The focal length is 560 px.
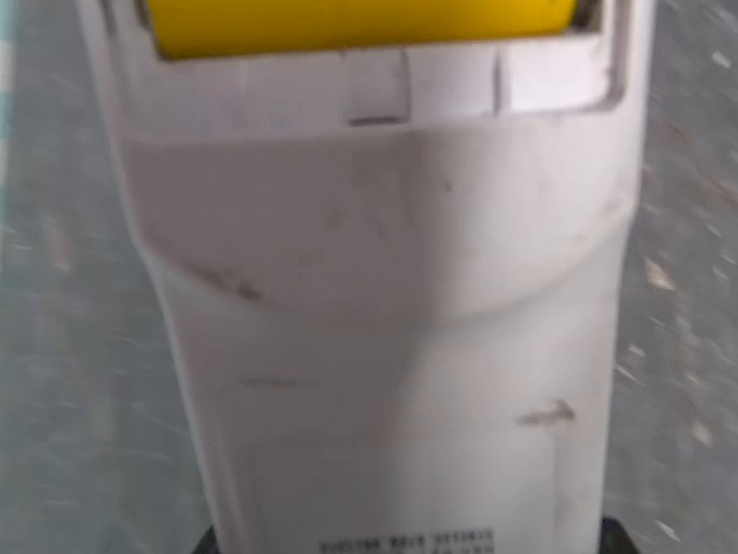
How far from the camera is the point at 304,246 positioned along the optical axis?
60mm

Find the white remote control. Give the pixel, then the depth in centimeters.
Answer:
[402, 318], 6.3 centimeters

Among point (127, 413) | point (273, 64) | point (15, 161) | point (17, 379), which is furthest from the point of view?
point (17, 379)

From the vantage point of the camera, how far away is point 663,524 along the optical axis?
17.8 centimetres

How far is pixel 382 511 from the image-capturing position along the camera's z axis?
0.076m

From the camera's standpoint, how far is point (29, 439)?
390mm

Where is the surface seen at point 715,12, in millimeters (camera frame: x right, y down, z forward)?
(99, -70, 147)

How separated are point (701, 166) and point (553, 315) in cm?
12.4

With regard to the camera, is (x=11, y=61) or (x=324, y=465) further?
(x=11, y=61)

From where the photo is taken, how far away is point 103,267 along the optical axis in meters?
0.321

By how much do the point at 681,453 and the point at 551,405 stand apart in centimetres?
13.2

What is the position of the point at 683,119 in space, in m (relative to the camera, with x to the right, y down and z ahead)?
(0.093, -0.044, 0.156)

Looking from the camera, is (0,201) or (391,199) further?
(0,201)

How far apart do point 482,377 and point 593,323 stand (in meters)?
0.014

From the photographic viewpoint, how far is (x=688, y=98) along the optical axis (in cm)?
15.4

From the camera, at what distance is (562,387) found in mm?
68

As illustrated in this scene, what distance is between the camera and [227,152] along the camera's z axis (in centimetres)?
5.7

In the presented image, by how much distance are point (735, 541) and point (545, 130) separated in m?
0.171
